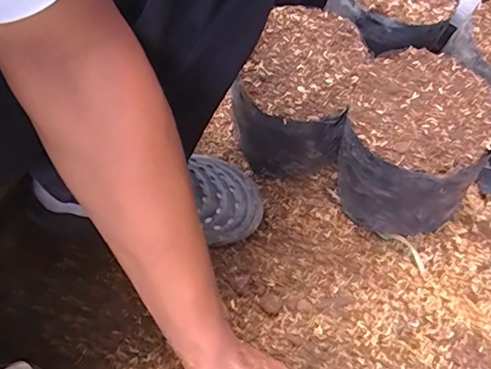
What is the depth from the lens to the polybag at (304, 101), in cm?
59.1
